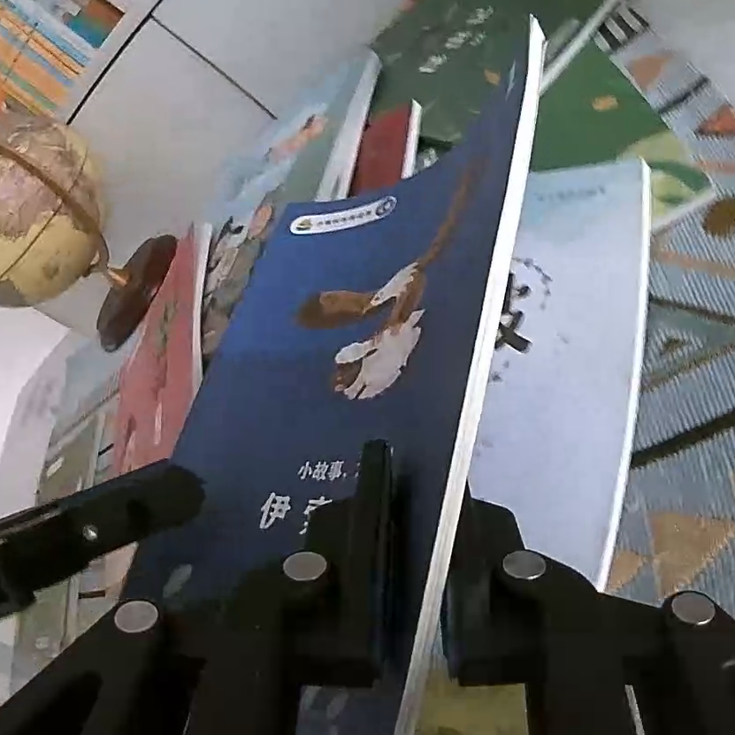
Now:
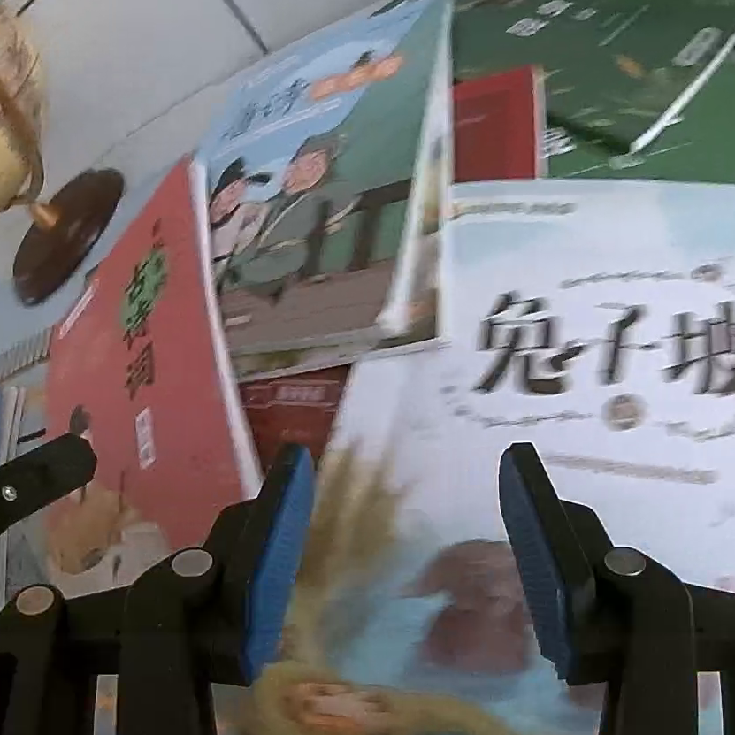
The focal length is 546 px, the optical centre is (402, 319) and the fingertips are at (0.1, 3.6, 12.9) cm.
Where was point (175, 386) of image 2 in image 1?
[174, 387]
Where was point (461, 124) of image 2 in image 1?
[360, 162]
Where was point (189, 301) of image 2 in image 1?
[186, 327]
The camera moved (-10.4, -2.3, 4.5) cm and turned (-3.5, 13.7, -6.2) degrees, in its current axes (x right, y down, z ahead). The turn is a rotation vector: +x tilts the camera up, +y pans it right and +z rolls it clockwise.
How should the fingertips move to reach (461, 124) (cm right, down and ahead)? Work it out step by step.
In image 1: (360, 162)
Lens distortion: small
With the camera's turn undone = (360, 162) rotated by (3.5, -13.7, 6.2) degrees = (242, 106)
Shift in x = 242 - 461 = -219 px
Pixels from centre = 242 - 402 = -160 px
Depth = (focal length · move right - pixels from centre · move ahead) / shift = (546 · (-10.4) - (-160) · 4.5) / (-219) = (-5678.4 - (-720)) / (-219) = -4958.4 / (-219) = 22.6 cm
Right of the camera ≈ 2.6 cm
Down from the camera ≈ -8.5 cm
From the fingertips = (right, down, depth) - fingertips = (2.6, -8.5, 22.6) - (0.1, 3.6, 12.9) = (2.5, -12.1, 9.7) cm
Between the fingers? no
